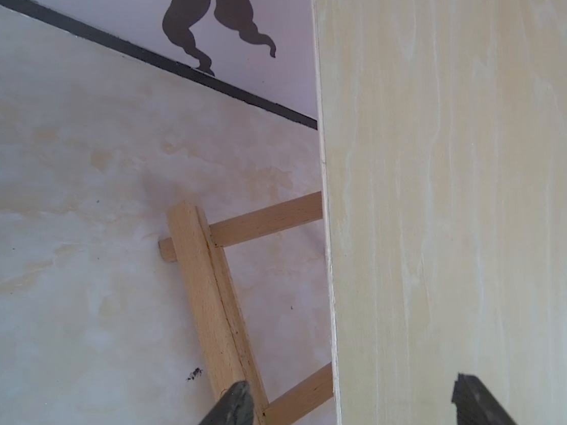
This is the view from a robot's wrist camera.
Which of point (87, 8) and point (14, 12) is at the front, depth-wise?

Point (14, 12)

In terms of distance to the camera, which is greater: point (448, 170) or point (151, 141)?

Point (151, 141)

Between point (14, 12) and point (448, 170), what's the distance?

14.4 inches

Roughly how far is point (558, 19) from point (87, 8) in the actual scene?

16.2 inches

